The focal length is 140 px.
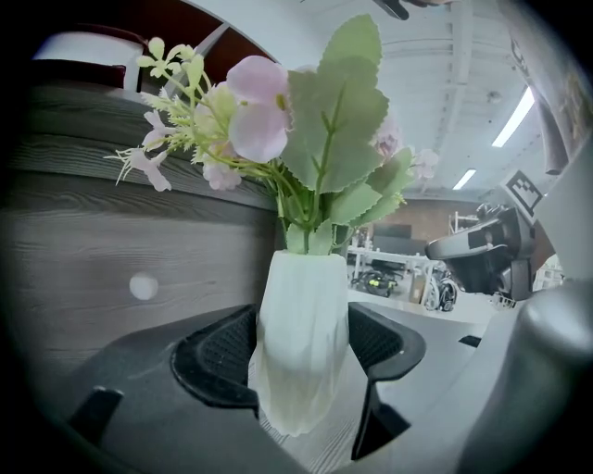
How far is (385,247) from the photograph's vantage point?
195.3cm

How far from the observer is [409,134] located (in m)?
1.46

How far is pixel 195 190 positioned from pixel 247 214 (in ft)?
0.42

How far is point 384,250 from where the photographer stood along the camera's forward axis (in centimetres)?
196.9

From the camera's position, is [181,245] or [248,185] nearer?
[181,245]

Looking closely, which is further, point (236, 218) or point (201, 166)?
point (236, 218)

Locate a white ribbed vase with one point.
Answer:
[301,343]

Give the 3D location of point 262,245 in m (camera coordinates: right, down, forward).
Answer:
(-0.096, 0.024, 0.366)

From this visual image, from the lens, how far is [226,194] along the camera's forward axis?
26.3cm

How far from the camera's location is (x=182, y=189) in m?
0.19

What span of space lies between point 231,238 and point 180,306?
178mm

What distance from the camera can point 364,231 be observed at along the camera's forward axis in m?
2.36

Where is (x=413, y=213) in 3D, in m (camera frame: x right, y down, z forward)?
(3.073, -0.633, 3.092)

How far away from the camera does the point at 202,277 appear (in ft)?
0.81

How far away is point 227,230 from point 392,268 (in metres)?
3.03

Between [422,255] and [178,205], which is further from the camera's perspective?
[422,255]

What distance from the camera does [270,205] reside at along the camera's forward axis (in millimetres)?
363

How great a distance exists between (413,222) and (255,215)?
13.597ft
